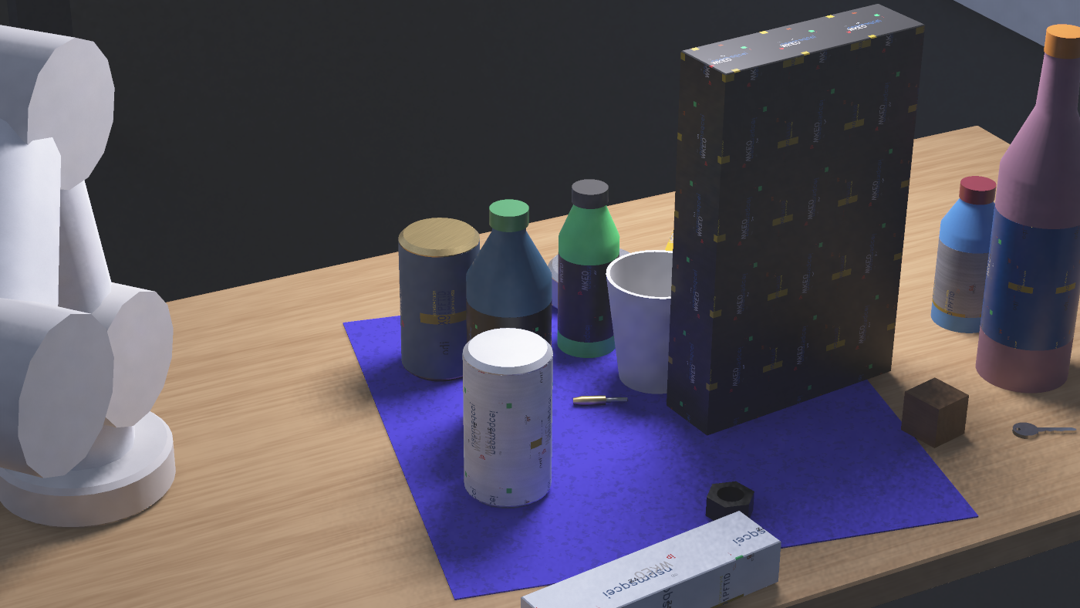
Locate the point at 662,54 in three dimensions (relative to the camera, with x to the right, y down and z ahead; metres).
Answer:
(0.278, -0.567, 4.798)

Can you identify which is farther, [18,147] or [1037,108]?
[1037,108]

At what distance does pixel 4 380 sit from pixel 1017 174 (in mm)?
823

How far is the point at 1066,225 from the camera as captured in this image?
166.3cm

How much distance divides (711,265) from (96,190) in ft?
8.962

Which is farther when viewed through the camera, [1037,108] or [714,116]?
[1037,108]

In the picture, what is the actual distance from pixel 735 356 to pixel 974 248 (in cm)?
26.8

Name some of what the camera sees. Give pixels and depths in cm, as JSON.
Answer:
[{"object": "plug", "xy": [596, 400], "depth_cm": 170.5}, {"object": "can", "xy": [434, 295], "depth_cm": 169.9}]

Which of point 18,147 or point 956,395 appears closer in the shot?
point 18,147

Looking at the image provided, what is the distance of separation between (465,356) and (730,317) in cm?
22.2

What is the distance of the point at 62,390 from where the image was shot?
1265 mm

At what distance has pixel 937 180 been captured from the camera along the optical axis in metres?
2.098

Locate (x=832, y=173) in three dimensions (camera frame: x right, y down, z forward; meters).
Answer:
(0.226, -0.100, 1.626)

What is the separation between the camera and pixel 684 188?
1606mm

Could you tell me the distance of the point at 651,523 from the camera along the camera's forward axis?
5.121 ft

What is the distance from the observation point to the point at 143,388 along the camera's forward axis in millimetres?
1550

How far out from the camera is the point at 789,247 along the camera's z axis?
1633 mm

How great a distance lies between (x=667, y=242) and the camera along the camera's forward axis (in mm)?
1973
